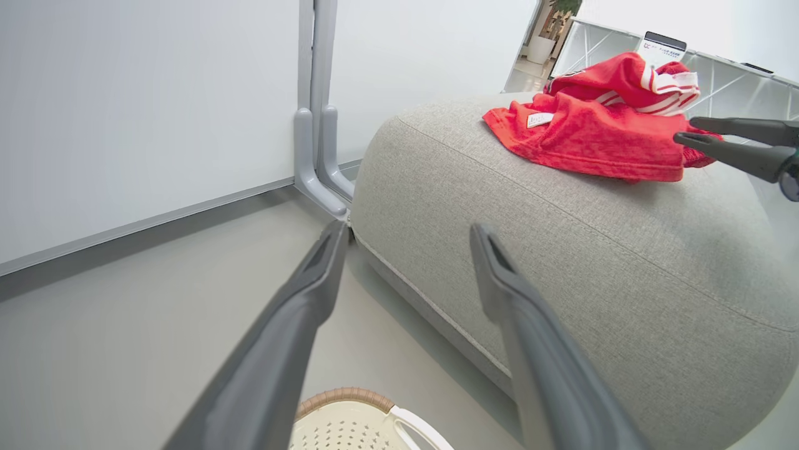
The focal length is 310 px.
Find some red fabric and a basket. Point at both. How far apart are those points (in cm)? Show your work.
Red fabric: at (606, 139), depth ~ 31.9 cm
Basket: at (351, 419), depth ~ 30.7 cm
Offset in the image plane ~ 39.2 cm
Depth offset = 31.9 - 30.7 = 1.2 cm
Total distance = sqrt(offset in the image plane**2 + depth offset**2) = sqrt(39.2**2 + 1.2**2) = 39.2 cm
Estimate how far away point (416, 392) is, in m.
0.455
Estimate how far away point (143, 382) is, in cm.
38.5
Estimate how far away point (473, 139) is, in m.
0.396
